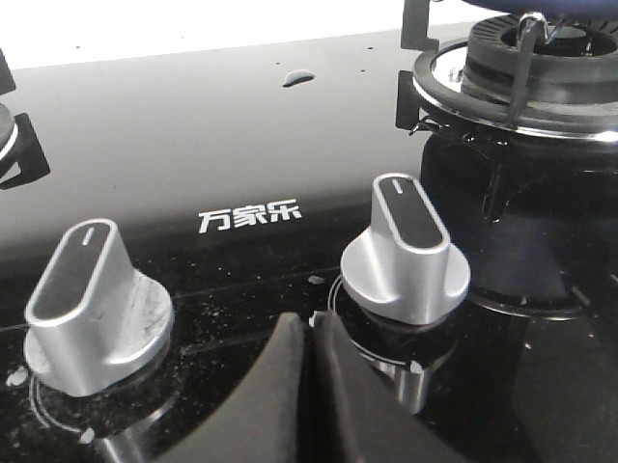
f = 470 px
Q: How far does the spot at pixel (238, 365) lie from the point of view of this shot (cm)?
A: 15 centimetres
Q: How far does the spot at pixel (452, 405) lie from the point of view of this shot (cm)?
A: 14 centimetres
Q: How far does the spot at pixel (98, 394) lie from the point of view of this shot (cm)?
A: 14 centimetres
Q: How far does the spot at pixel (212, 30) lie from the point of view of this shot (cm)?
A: 53 centimetres
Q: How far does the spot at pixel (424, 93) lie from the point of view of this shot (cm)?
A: 32 centimetres
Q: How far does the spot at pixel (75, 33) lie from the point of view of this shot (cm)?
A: 51 centimetres
